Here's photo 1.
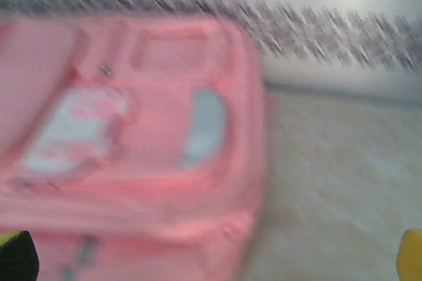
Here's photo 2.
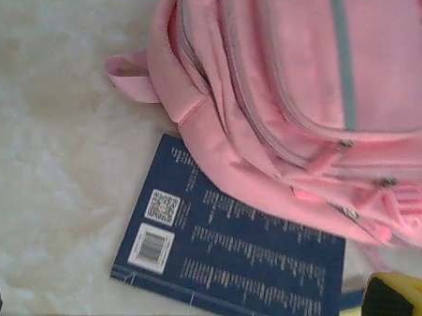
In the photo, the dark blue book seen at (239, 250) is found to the right of the gripper.
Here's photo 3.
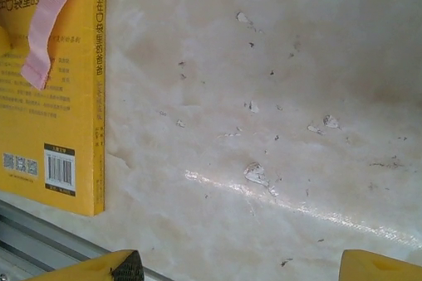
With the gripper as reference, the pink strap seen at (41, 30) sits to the left.
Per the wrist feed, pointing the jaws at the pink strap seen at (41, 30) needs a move up.
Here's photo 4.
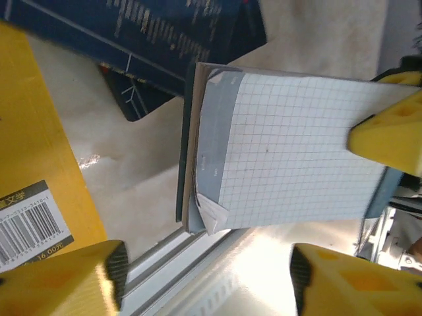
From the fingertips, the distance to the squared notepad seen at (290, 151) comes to 78 millimeters.
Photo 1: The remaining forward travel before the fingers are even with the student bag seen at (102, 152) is 175 millimeters.
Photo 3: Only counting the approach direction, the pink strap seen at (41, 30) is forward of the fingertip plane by 182 millimeters.
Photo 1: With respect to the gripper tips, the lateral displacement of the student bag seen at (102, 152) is 87 millimeters to the left.
